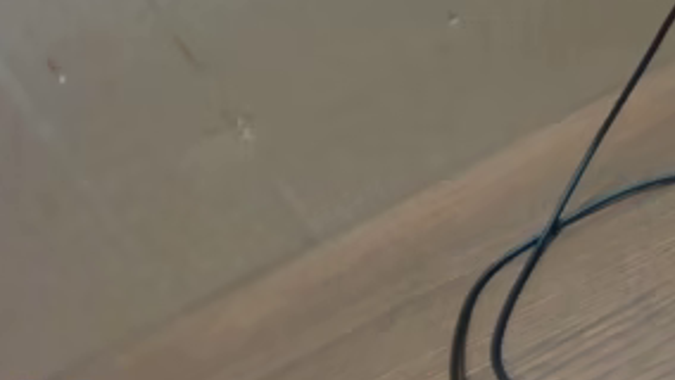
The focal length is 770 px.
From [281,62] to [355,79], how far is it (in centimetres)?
5.9

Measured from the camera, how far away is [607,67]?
1.939 ft

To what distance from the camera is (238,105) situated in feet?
2.09

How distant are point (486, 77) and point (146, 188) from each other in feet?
0.97

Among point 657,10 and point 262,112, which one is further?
point 262,112

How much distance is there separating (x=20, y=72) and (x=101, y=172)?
0.10 meters

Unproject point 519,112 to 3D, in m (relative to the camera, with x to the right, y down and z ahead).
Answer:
(0.149, -0.063, 0.614)

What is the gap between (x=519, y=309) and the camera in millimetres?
434

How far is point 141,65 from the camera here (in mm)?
632

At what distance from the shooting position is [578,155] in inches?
21.31

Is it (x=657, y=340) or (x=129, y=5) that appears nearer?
(x=657, y=340)

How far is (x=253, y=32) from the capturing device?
2.005 feet

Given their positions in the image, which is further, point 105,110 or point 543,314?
point 105,110

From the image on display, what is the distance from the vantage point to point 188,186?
670mm

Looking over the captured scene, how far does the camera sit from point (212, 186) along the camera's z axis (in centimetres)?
66.8

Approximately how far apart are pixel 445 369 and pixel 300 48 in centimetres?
29.3

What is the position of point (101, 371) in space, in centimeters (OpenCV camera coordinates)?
(-19.9, 15.6, 71.2)

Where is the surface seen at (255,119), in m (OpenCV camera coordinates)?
(-0.063, -0.057, 0.641)

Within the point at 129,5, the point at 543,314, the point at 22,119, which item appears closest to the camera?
the point at 543,314

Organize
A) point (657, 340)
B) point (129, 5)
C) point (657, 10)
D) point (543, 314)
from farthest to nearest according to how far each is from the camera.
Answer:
point (129, 5) → point (657, 10) → point (543, 314) → point (657, 340)

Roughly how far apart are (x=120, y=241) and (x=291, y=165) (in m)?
0.17

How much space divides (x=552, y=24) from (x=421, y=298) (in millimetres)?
242

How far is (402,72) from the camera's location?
24.07 inches
